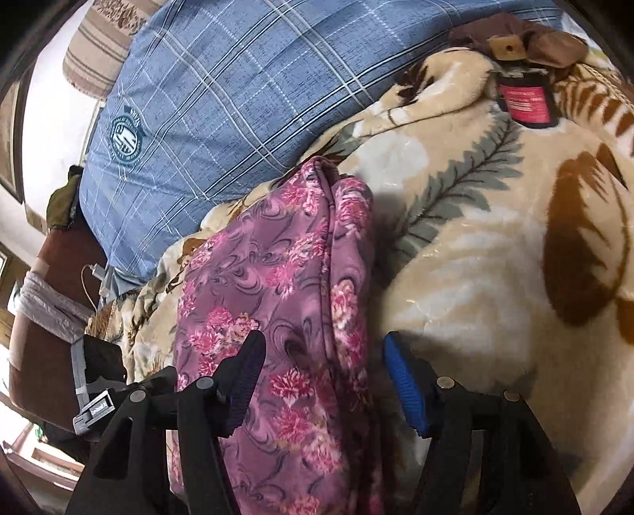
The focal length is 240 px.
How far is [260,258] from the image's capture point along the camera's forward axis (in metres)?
0.176

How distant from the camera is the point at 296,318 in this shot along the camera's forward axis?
12.8cm

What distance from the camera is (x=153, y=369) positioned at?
1.173ft

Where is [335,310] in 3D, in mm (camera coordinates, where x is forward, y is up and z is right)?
(118, -19, 8)

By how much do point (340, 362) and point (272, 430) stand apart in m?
0.056

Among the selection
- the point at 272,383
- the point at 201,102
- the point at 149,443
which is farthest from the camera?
the point at 201,102

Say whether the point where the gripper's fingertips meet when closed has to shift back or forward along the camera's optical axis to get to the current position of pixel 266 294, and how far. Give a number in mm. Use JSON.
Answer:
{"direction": "forward", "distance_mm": 26}

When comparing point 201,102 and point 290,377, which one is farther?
point 201,102

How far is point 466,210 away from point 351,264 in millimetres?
83

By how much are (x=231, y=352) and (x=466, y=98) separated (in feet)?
0.975

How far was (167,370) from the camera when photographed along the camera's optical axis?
0.175 meters

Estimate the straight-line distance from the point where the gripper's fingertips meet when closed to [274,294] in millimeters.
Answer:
42

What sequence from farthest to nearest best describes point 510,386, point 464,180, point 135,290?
point 135,290 > point 464,180 > point 510,386

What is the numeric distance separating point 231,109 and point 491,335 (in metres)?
0.382

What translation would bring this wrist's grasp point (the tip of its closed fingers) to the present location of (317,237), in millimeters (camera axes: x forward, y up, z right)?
(16, 56, -3)

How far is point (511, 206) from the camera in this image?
0.364 ft

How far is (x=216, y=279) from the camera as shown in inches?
7.58

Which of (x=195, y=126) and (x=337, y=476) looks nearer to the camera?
(x=337, y=476)

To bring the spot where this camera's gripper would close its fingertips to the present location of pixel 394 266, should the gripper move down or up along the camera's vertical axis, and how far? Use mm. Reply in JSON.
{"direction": "up", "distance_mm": 39}

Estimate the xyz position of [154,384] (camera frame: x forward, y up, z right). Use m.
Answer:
(0.162, -0.102, -0.148)

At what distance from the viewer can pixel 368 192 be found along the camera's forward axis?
0.487 feet

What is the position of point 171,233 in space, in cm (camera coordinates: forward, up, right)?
(46.3, 8.3, -33.0)

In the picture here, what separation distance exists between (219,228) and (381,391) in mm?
354

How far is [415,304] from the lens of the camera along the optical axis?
123 millimetres

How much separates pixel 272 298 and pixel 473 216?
135mm

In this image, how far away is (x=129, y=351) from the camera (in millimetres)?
428
